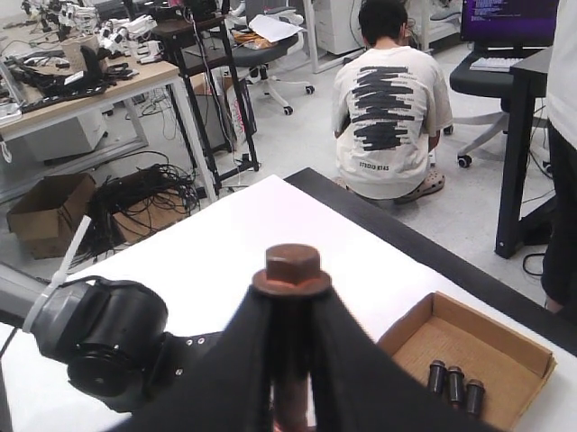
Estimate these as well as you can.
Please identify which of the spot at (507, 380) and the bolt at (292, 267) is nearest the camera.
the bolt at (292, 267)
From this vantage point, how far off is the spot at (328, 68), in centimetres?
373.8 cm
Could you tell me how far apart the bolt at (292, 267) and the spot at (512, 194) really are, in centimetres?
160.7 cm
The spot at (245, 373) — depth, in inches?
3.0 in
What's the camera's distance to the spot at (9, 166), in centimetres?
309.6 cm
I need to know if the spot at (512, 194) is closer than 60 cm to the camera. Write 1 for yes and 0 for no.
0
